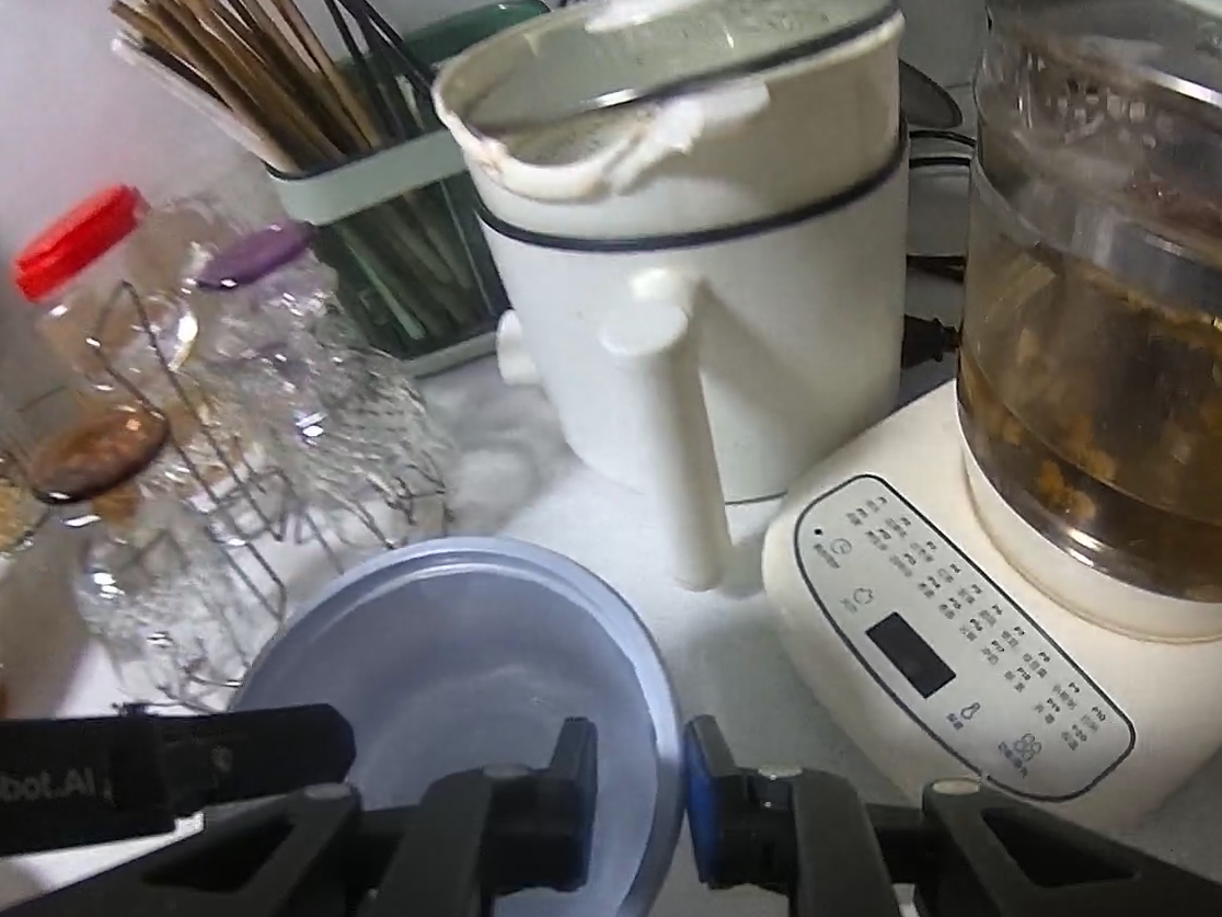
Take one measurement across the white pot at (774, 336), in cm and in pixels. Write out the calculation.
True size ~ 14.4 cm
Edge pixels: (558, 410), (899, 353)
Apparent size = sqrt((899 - 558)**2 + (410 - 353)**2) = 346 px
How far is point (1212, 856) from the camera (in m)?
0.200
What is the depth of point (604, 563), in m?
0.335
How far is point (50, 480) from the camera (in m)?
0.228
